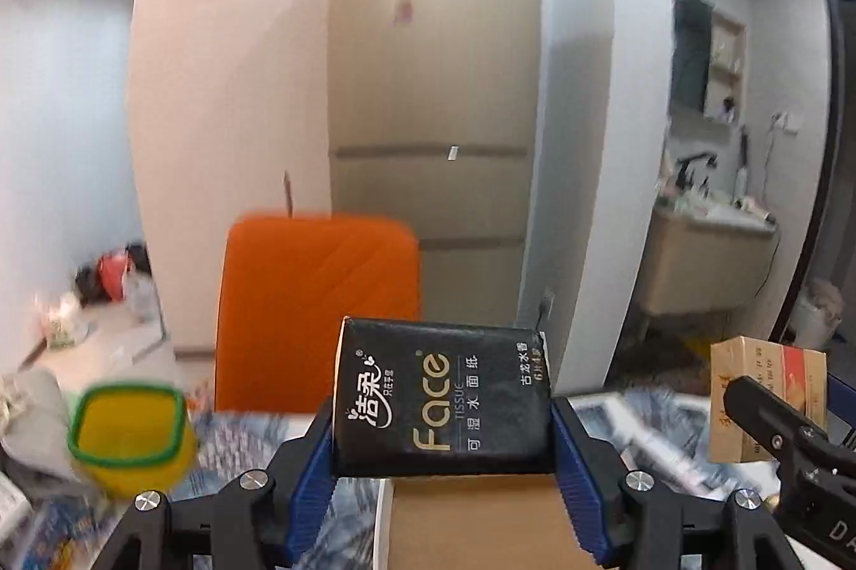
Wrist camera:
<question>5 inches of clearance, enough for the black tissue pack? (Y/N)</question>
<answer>Y.</answer>
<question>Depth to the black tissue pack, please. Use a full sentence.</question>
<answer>The distance from the camera to the black tissue pack is 4 inches.</answer>
